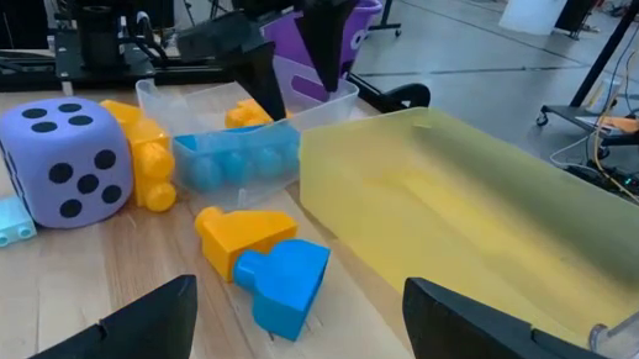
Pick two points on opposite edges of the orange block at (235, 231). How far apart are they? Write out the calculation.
True size ≈ 5.9 cm
Opposite edges: (203, 255), (266, 210)
Size in pixels = √((266 - 203)² + (255 - 210)²) = 77 px
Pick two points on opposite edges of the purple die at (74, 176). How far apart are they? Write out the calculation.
True size ≈ 10.4 cm
Opposite edges: (46, 98), (92, 224)
Size in pixels = √((92 - 46)² + (224 - 98)²) = 134 px
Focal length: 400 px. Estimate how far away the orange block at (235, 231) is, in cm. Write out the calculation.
Distance from the camera = focal length × true size / size in pixels = 400 × 5.9 / 77 = 30.6 cm
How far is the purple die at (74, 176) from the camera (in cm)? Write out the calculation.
Distance from the camera = focal length × true size / size in pixels = 400 × 10.4 / 134 = 31.0 cm
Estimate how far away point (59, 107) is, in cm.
31.2
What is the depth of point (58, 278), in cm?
28.2
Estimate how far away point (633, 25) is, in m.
2.842
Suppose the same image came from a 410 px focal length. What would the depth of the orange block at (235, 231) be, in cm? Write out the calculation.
Distance from the camera = focal length × true size / size in pixels = 410 × 5.9 / 77 = 31.4 cm
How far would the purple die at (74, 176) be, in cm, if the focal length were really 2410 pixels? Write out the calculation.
Distance from the camera = focal length × true size / size in pixels = 2410 × 10.4 / 134 = 187.0 cm
